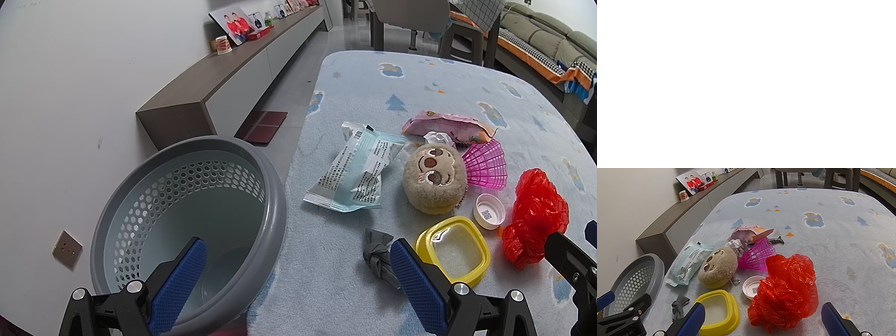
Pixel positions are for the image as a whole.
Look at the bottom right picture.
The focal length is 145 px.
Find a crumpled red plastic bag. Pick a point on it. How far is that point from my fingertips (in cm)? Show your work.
Where the fingertips would meet: pixel (764, 307), depth ≈ 12.9 cm
Crumpled red plastic bag: pixel (785, 291), depth ≈ 14.7 cm
Ahead = object depth - fingertip depth = 14.7 - 12.9 = 1.8 cm
Right of the fingertips ≈ 2.2 cm
Down from the fingertips ≈ -1.1 cm
Distance = sqrt(ahead^2 + right^2 + down^2) = sqrt(1.8^2 + 2.2^2 + (-1.1)^2) = 3.0 cm
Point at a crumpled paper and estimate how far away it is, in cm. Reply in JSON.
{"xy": [735, 244], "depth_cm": 25.8}
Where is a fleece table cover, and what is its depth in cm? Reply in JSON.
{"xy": [856, 253], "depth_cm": 24.6}
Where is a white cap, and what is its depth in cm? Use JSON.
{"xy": [752, 287], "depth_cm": 22.6}
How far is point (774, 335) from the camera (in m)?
0.17
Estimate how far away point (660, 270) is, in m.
0.27
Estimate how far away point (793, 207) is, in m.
0.41
